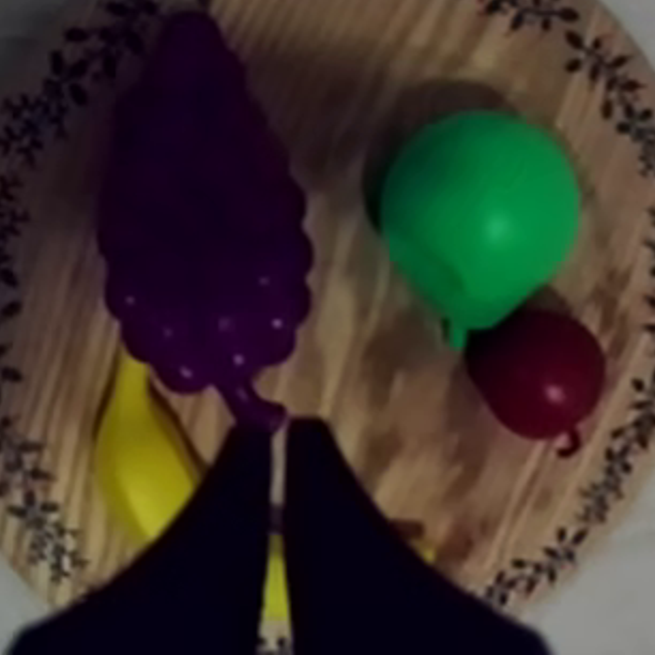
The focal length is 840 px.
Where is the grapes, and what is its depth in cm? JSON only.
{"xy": [204, 215], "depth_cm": 22.9}
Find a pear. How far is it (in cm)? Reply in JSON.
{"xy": [476, 210], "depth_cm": 24.3}
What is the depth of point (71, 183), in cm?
25.7
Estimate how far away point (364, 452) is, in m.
0.309
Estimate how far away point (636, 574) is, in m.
0.364
